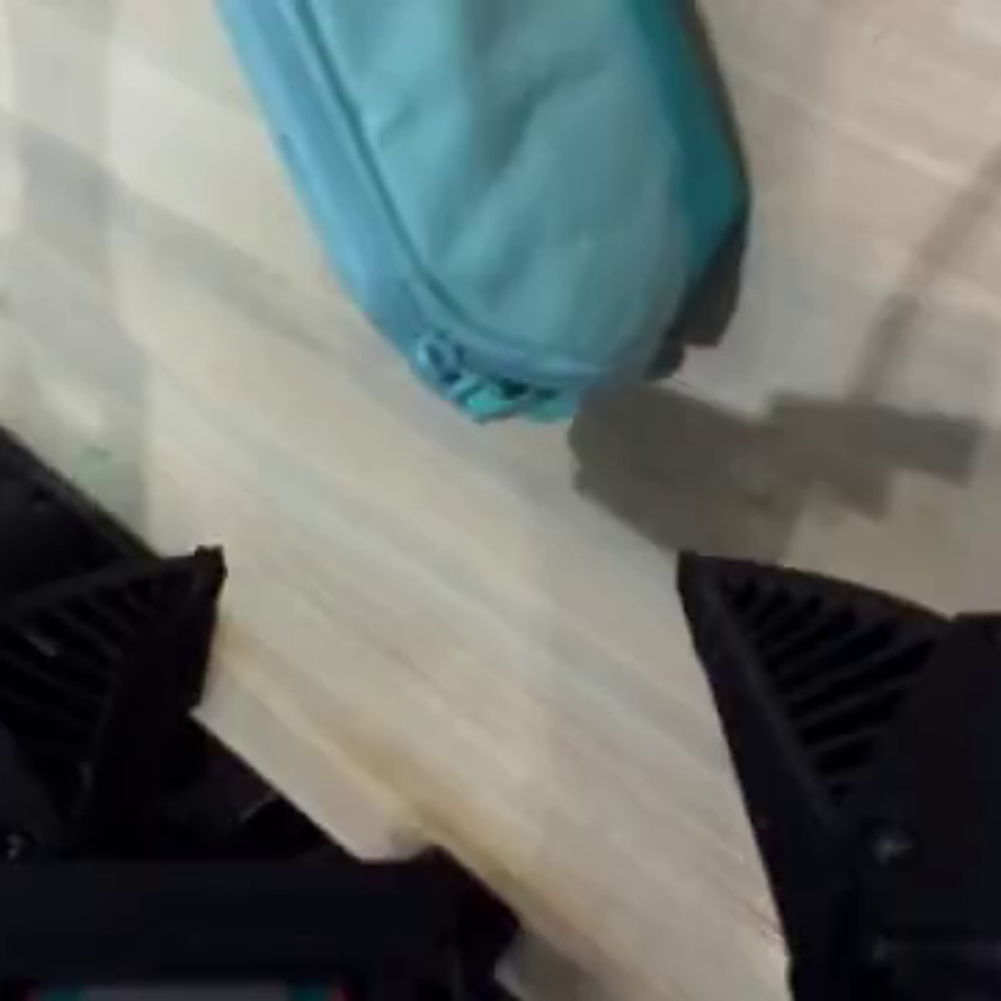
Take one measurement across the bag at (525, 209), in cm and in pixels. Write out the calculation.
Physical span ≈ 10.6 cm
Edges: (307, 209), (741, 209)
Span in the image = 741 - 307 = 434 px
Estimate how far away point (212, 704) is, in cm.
46.2
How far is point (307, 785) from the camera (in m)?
0.438
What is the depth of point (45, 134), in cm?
40.9
